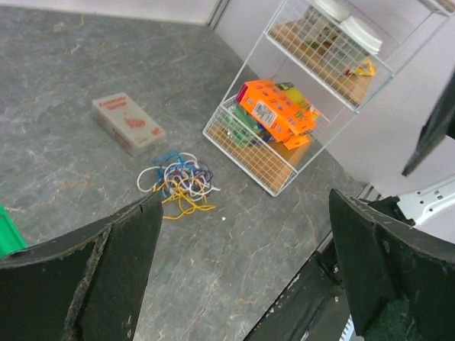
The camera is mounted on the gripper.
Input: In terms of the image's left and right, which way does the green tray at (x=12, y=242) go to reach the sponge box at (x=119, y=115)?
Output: right
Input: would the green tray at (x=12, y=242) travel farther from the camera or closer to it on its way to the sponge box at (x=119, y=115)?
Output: farther
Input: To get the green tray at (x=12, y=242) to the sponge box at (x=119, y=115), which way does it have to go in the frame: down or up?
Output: up
